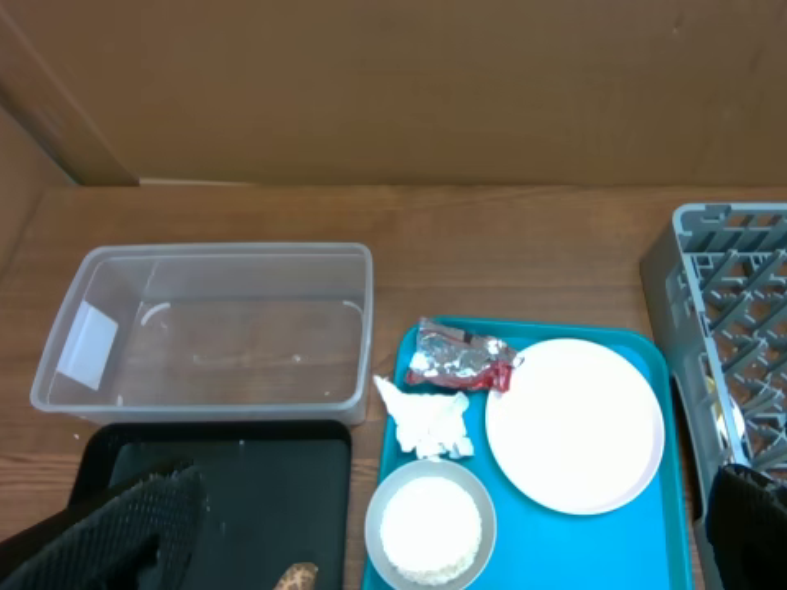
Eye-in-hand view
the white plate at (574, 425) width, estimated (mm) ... 173
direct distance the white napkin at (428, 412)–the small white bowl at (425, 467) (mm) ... 57
